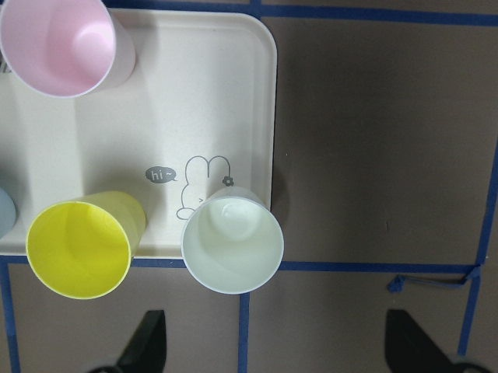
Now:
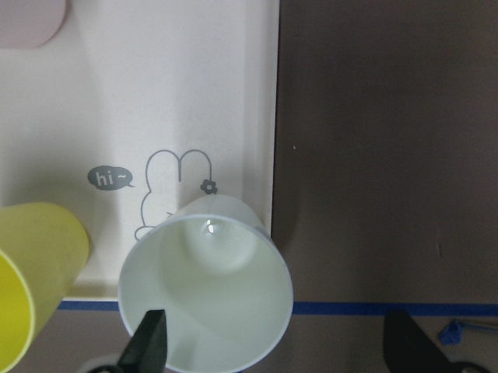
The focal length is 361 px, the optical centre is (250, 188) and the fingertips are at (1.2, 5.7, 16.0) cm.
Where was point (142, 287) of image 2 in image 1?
[191, 243]
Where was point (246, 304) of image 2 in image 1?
[253, 256]
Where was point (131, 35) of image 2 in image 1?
[177, 79]
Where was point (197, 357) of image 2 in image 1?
[222, 283]
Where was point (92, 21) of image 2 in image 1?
[152, 70]
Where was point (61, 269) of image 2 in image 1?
[137, 232]
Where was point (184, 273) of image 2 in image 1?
[211, 240]
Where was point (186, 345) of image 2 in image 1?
[215, 277]
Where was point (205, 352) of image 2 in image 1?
[227, 281]
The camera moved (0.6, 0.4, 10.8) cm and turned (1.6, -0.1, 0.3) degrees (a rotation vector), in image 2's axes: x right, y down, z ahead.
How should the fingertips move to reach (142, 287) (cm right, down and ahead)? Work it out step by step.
Match in image 1: (191, 243)
Lens distortion: small
Corrected for the turn = (191, 243) rotated by (-1.6, 0.1, -0.3) degrees = (192, 254)
Parallax in x = 192 - 142 = 50 px
Pixels from centre = 192 - 250 = -58 px
Depth = (focal length × move right - pixels from centre × move ahead) / parallax = (361 × 0.6 - (-58) × 10.8) / 50 = (216.6 - (-626.4)) / 50 = 843 / 50 = 16.9 cm
Right of the camera = (x - centre x) × depth / focal length = (142 - 250) × 16.9 / 361 = -5.1 cm
Down from the camera = (y - centre y) × depth / focal length = (287 - 188) × 16.9 / 361 = 4.6 cm
From the fingertips = (right, down, depth) - fingertips = (-5.1, 4.6, 16.9) - (1.2, 5.7, 16.0) = (-6.3, -1.1, 0.9) cm
Would closing now pinch that exact spot? no
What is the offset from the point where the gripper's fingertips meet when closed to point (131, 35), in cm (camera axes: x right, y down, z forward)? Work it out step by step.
Match in image 1: (177, 79)
Lens distortion: small
Corrected for the turn = (177, 79) rotated by (-1.6, 0.1, -0.3) degrees = (178, 90)
Parallax in y = 90 - 35 = 55 px
Pixels from centre = 90 - 188 = -98 px
Depth = (focal length × move down - pixels from centre × move ahead) / parallax = (361 × 0.4 - (-98) × 10.8) / 55 = (144.4 - (-1058.4)) / 55 = 1202.8 / 55 = 21.9 cm
Right of the camera = (x - centre x) × depth / focal length = (131 - 250) × 21.9 / 361 = -7.2 cm
Down from the camera = (y - centre y) × depth / focal length = (35 - 188) × 21.9 / 361 = -9.3 cm
From the fingertips = (right, down, depth) - fingertips = (-7.2, -9.3, 21.9) - (1.2, 5.7, 16.0) = (-8.4, -15.0, 5.9) cm
Would closing now pinch that exact spot? no
